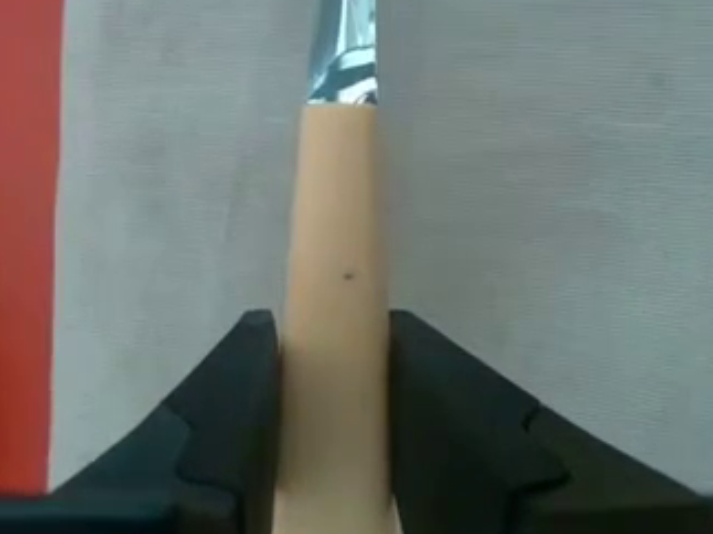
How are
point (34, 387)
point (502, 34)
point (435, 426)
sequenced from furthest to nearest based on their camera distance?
point (34, 387), point (502, 34), point (435, 426)

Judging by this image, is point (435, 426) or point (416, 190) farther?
point (416, 190)

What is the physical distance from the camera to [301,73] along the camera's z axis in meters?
0.112

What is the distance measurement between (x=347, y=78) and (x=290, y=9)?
2.1 centimetres

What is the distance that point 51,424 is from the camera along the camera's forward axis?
131mm

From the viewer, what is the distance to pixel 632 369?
11.3cm

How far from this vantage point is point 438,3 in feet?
0.355

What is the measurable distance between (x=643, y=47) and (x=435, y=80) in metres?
0.029

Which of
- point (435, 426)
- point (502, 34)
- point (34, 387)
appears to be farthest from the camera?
point (34, 387)

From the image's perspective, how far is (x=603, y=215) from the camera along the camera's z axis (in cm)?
11.0

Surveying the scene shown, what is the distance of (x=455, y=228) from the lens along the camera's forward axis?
0.113 meters

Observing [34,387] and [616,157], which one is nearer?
[616,157]

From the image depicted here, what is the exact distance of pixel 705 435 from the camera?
0.367 feet

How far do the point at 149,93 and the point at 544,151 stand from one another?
65 millimetres

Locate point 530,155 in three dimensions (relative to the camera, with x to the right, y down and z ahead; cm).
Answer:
(2.6, -1.7, 11.0)

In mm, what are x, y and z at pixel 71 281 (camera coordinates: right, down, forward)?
(-52, 3, 125)

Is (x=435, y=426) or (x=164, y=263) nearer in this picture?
(x=435, y=426)

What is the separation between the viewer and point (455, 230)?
4.47 inches

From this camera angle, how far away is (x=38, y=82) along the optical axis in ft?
0.398

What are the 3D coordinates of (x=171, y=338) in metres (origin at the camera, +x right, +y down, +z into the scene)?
(-0.033, 0.013, 0.123)

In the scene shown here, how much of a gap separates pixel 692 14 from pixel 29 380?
5.00 inches
